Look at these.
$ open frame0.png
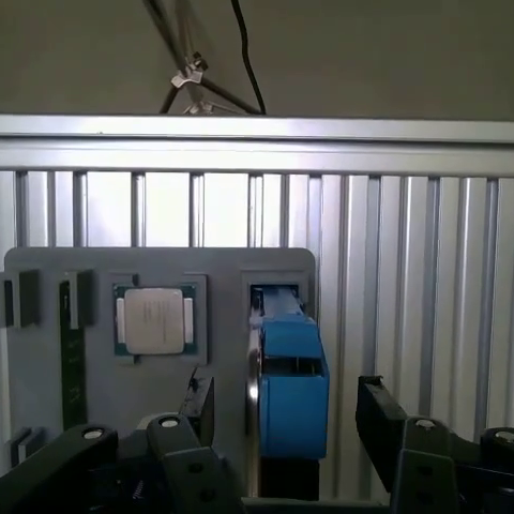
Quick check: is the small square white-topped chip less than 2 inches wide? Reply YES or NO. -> YES
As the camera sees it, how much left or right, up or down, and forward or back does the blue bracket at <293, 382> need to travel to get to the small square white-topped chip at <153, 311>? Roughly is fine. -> 3 inches to the left, 0 inches up, 5 inches forward
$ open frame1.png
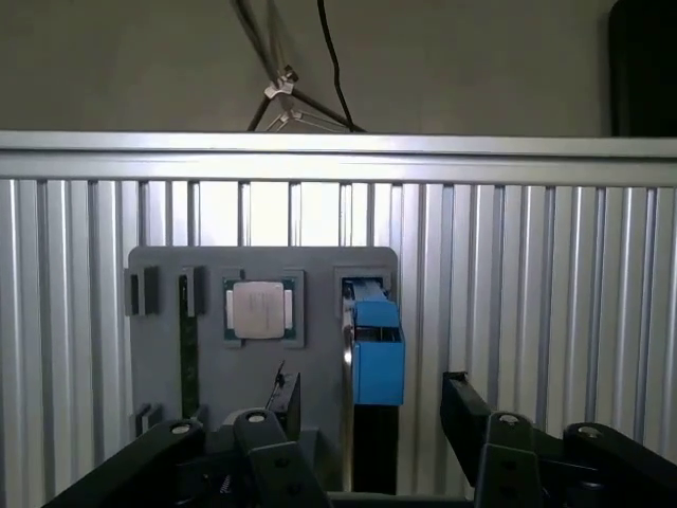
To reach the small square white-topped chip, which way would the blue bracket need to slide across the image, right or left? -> left
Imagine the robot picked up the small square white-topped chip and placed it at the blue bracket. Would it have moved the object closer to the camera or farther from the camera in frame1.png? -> closer
